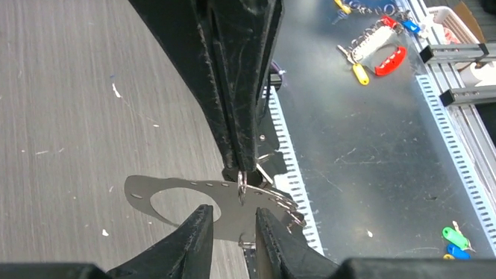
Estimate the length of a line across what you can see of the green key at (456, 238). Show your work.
True size ≈ 5.5 cm
Endpoints: (443, 229), (468, 246)
Size in the image = √((468 − 443)² + (246 − 229)²) = 30 px
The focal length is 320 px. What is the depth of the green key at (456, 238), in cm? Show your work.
Depth = focal length × true size ÷ size in the image = 320 × 5.5 ÷ 30 = 58.7 cm
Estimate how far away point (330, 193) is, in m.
0.55
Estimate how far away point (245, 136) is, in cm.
12.9
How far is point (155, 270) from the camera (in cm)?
7.5
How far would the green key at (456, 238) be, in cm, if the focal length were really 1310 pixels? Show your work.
Depth = focal length × true size ÷ size in the image = 1310 × 5.5 ÷ 30 = 240.2 cm
